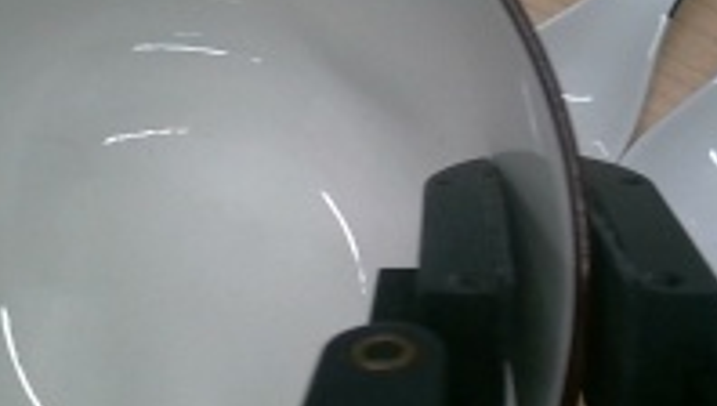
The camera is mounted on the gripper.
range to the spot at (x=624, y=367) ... 7.2 centimeters.
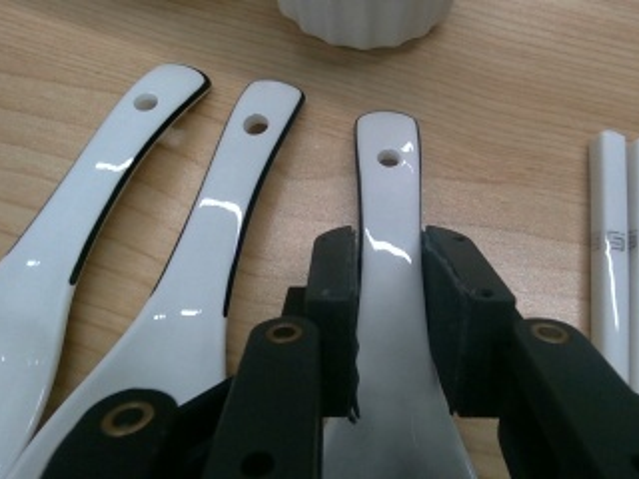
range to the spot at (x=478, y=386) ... 7.2 centimeters.
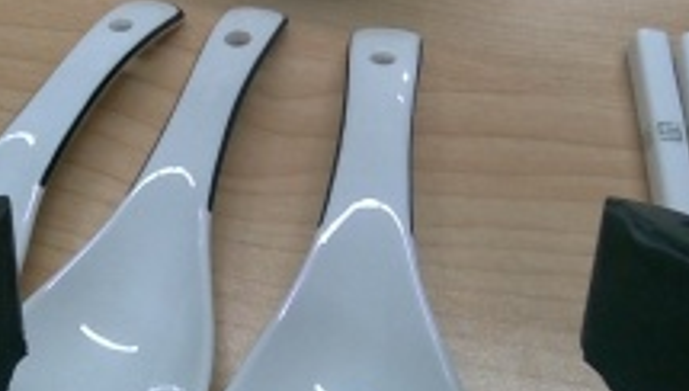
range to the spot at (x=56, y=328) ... 12.2 centimeters.
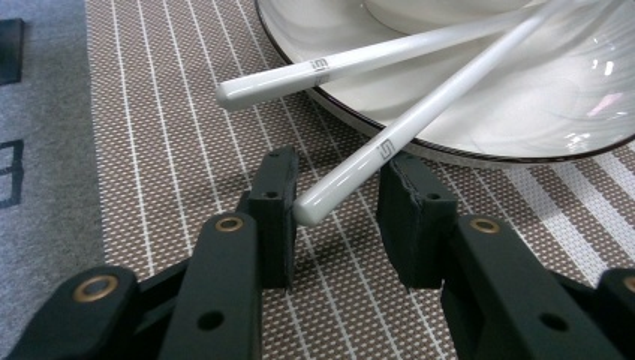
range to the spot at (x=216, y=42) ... 16.1 centimeters.
